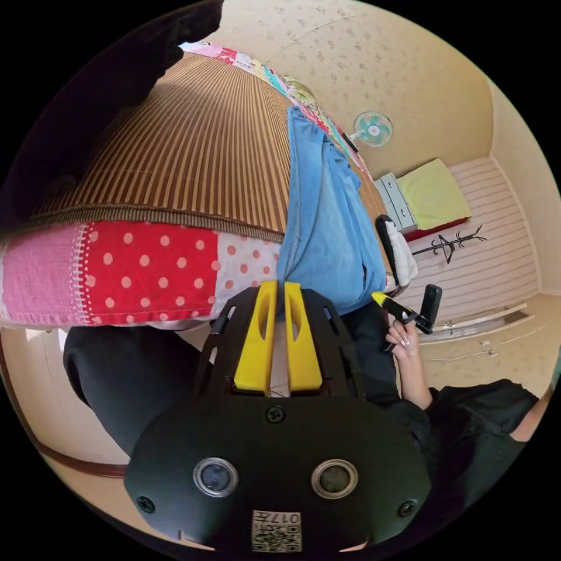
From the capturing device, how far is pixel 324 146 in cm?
59.1

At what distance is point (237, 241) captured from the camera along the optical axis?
0.613 feet

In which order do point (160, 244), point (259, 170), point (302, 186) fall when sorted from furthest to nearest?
1. point (302, 186)
2. point (259, 170)
3. point (160, 244)

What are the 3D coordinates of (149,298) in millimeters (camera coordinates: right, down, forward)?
(-127, 12, 126)

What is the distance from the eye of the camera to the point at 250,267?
0.665ft

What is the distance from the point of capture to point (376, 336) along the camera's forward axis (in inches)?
21.22

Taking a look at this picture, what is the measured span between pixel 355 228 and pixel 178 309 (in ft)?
1.758

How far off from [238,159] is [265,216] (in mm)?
113

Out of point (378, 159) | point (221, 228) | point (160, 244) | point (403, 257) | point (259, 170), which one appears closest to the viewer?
point (160, 244)

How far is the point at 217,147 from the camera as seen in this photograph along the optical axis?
0.185 metres

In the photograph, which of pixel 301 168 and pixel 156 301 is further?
pixel 301 168

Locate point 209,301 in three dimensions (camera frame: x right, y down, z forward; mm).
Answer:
(-82, 17, 174)

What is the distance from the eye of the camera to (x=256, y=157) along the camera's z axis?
9.55 inches

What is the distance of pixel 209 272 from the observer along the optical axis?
0.164 meters

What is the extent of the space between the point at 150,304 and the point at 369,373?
0.624 meters

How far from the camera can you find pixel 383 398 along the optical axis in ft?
1.291

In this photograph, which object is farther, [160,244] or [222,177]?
[222,177]

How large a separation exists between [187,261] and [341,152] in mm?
1059

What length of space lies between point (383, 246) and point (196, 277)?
104.7 centimetres

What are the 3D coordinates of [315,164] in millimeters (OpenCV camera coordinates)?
(92, -346, 390)

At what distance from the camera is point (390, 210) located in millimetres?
2130

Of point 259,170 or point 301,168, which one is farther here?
point 301,168

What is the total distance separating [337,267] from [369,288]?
0.210 metres
